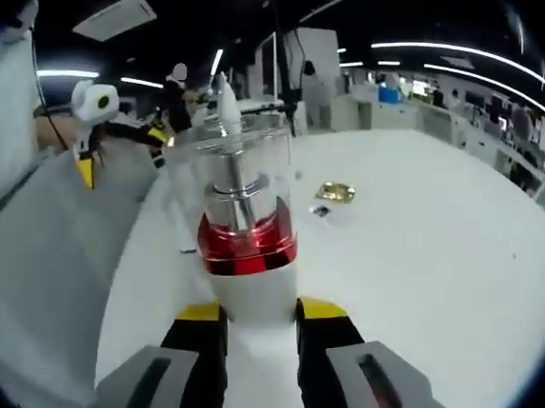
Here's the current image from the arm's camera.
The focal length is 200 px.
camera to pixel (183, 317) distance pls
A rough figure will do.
0.08m.
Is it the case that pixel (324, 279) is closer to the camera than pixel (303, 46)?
Yes.
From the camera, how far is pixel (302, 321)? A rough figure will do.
0.08m.
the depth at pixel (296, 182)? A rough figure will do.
0.39m.
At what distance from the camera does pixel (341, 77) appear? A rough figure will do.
3.48m.
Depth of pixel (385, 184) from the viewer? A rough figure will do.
0.36m.
